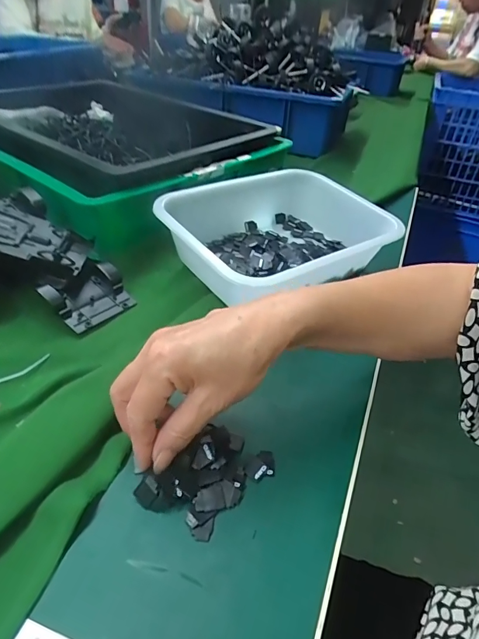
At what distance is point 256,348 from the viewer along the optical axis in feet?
0.832

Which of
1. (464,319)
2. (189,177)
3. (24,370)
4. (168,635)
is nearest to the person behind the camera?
(168,635)

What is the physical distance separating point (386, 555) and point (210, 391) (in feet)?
3.134

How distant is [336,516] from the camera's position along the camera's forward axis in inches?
10.40

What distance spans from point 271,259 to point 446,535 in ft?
3.035

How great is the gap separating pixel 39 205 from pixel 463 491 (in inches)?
45.25

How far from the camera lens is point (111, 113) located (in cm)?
82.2

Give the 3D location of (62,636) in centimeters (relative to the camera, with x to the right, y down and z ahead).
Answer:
(-8.9, 16.0, 20.7)

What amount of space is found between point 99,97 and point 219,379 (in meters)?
0.785

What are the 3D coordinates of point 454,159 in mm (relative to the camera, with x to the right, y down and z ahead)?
(829, -617, 1581)

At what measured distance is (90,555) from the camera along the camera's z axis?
236mm

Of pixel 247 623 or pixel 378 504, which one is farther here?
pixel 378 504

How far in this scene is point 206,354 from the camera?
0.802ft

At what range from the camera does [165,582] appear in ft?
0.749

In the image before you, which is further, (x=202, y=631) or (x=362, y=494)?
(x=362, y=494)

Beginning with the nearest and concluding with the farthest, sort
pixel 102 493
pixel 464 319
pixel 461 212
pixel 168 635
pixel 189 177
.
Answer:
pixel 168 635 < pixel 102 493 < pixel 464 319 < pixel 189 177 < pixel 461 212

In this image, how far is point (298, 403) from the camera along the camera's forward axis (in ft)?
1.081

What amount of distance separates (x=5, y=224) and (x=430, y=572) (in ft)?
3.531

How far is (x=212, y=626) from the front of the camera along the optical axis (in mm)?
214

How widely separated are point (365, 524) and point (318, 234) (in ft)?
2.646

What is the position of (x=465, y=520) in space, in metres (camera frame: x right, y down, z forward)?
(0.559, 0.497, 1.014)

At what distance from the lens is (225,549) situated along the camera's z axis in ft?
0.796

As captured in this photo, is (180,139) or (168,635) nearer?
(168,635)
